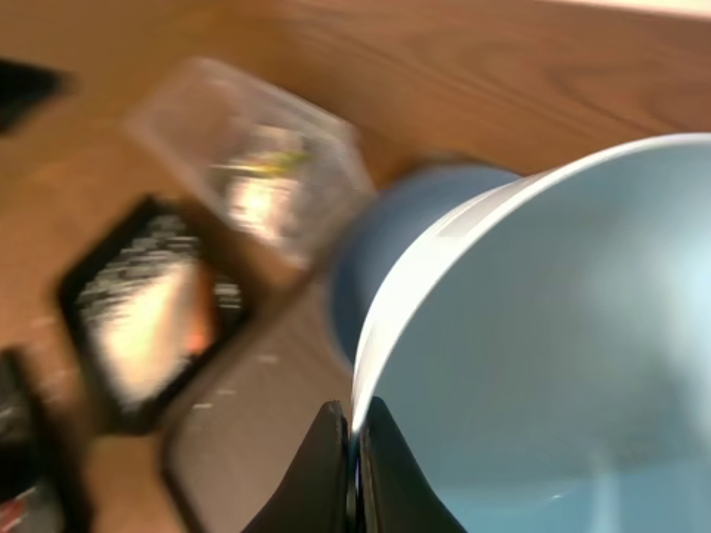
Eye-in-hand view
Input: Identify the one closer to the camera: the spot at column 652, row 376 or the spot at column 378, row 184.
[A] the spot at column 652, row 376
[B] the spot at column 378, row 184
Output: [A]
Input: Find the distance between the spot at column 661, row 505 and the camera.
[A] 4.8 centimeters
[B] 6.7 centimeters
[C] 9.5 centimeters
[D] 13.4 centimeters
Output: [D]
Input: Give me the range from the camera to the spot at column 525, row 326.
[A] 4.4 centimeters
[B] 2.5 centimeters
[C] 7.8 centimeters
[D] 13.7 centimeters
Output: [D]
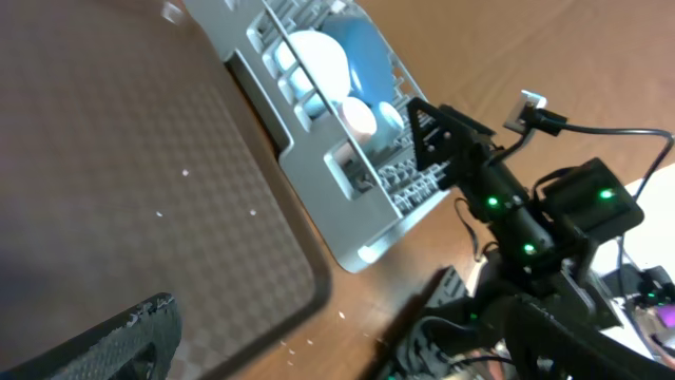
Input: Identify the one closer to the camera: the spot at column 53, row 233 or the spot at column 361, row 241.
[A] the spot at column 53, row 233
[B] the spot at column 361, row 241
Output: [A]
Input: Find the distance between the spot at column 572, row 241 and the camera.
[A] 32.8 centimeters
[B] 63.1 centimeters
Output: [A]
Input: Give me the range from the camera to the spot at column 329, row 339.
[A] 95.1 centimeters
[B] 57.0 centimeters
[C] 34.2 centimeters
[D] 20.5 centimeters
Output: [C]
